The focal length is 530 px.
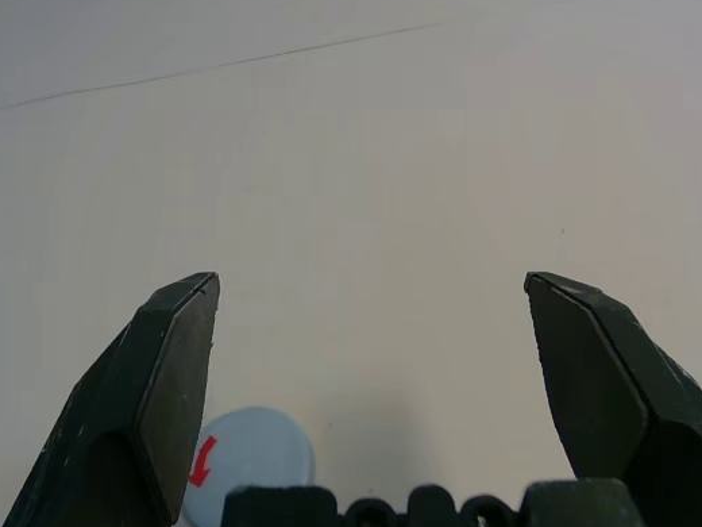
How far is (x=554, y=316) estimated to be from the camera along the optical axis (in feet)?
0.37

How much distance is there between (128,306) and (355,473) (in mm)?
145

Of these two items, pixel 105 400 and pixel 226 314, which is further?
pixel 226 314

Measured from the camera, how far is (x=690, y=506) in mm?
76

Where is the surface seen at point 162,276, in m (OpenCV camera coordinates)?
(-0.098, 0.007, 0.273)

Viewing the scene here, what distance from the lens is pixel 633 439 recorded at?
81 mm

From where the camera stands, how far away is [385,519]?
0.205 ft

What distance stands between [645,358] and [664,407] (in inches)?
0.44

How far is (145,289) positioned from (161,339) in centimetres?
18.9

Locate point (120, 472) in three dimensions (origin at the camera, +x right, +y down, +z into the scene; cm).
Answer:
(-3.6, 3.2, 8.1)

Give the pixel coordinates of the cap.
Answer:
(250, 465)

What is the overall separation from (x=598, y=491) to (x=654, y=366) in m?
0.03

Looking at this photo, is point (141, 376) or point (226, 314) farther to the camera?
point (226, 314)

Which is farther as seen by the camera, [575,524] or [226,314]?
[226,314]

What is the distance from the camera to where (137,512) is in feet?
0.28

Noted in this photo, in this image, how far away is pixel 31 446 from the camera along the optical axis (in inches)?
8.65

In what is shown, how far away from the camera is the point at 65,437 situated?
0.07 meters

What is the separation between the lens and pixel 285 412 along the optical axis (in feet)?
0.69
